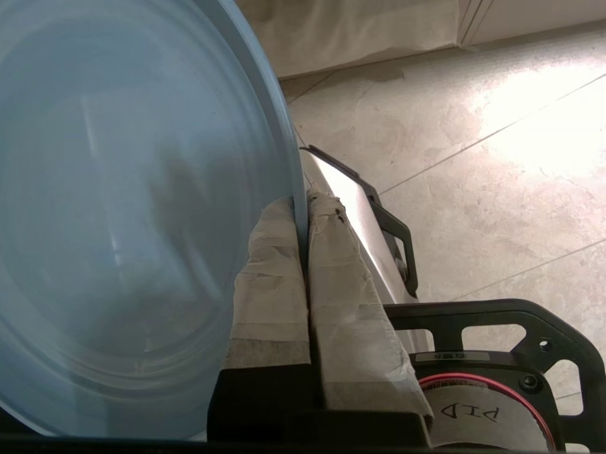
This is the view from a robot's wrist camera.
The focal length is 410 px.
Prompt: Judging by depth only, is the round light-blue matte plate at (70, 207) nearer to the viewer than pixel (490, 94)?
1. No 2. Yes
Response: 2.

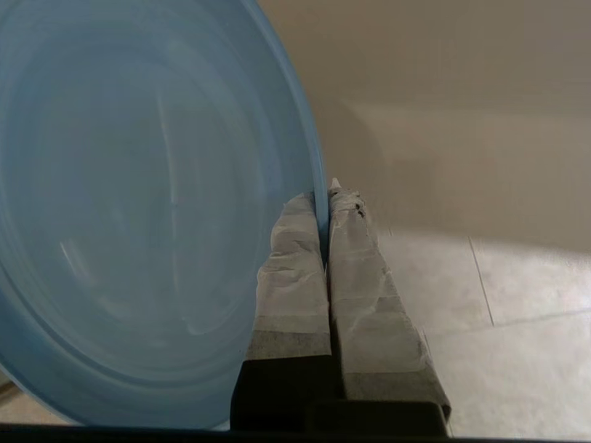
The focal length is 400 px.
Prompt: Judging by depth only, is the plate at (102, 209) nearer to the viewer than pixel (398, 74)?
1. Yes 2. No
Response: 1.

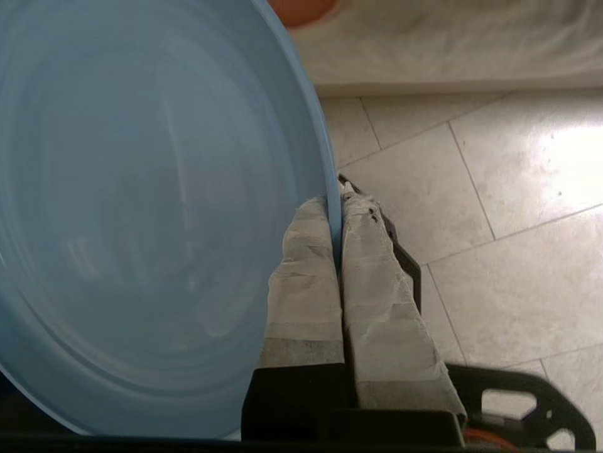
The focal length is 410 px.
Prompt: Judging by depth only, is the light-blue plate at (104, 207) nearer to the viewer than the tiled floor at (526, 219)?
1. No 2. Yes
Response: 2.

